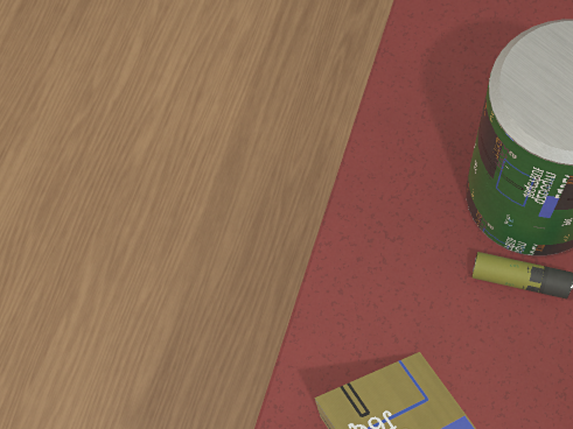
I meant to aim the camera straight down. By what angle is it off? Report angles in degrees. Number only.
26
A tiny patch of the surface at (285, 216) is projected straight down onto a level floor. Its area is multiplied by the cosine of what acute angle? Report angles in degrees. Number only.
0
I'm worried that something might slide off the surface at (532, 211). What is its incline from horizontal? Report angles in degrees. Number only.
90
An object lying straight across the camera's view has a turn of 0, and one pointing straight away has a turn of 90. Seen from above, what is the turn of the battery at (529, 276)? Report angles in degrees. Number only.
16
